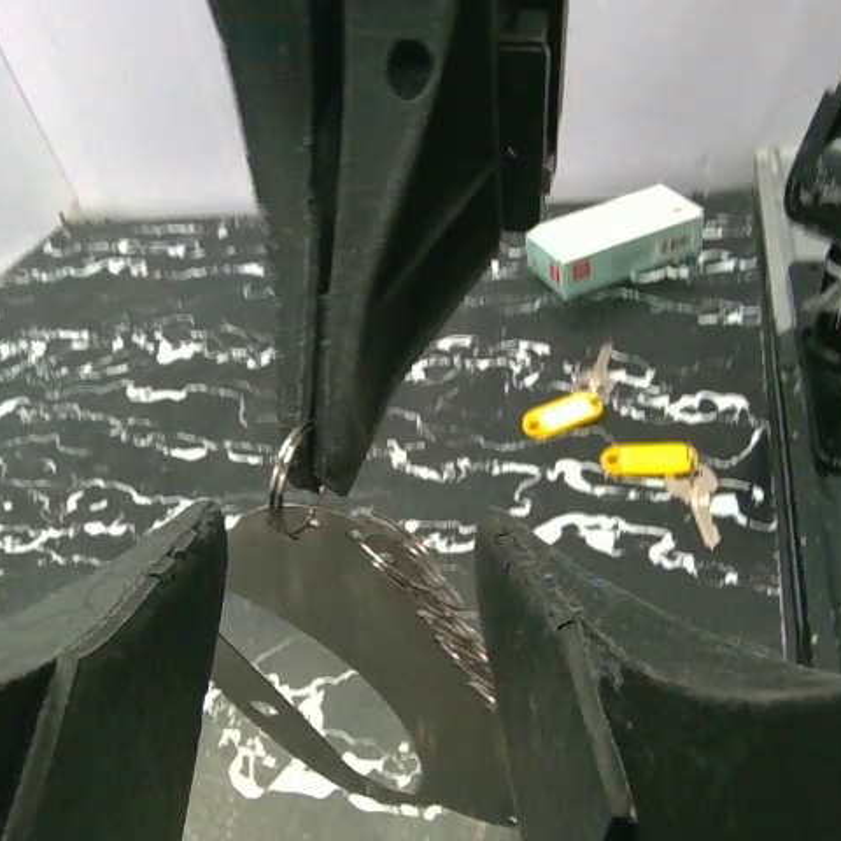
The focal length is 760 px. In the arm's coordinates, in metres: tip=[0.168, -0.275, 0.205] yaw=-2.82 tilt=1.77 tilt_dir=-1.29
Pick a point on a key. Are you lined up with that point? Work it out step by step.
Key: pixel (577, 410)
Going straight down, the gripper lands at: (356, 550)
Gap right in the picture ~ 0.099 m
Gap up in the picture ~ 0.246 m
Picture right, in the arm's axes = (cos(yaw), sin(yaw)) = (cos(-2.82), sin(-2.82)) = (-0.949, -0.316)
Picture up, in the arm's axes = (-sin(yaw), cos(yaw)) = (0.316, -0.949)
Move = gap right * picture right + gap up * picture up = 0.099 * (-0.949, -0.316) + 0.246 * (0.316, -0.949) = (-0.016, -0.265) m
Target = tip + move = (0.168, -0.275) + (-0.016, -0.265) = (0.152, -0.540) m
Distance to move = sqrt((-0.016)**2 + (-0.265)**2) = 0.265 m
Lined up (within 0.02 m)? 0.265 >= 0.02, so no
